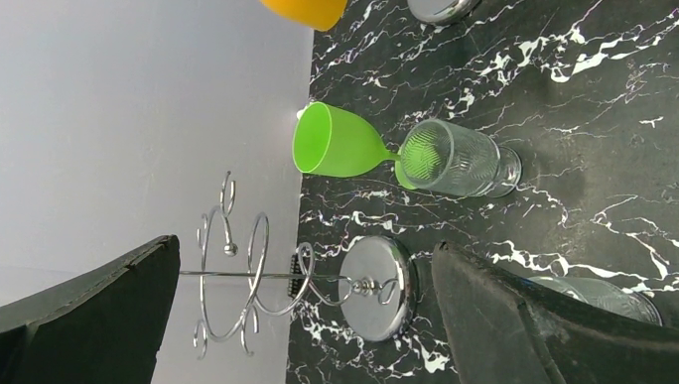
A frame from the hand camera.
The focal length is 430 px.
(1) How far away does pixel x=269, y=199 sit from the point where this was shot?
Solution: Approximately 79.7 cm
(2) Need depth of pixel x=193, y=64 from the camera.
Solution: Approximately 72.8 cm
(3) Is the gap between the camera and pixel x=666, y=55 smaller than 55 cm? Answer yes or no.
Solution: Yes
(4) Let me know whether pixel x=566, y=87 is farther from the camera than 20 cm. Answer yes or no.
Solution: Yes
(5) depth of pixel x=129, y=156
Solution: Approximately 65.8 cm
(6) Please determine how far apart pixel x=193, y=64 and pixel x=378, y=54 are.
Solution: Approximately 31.8 cm
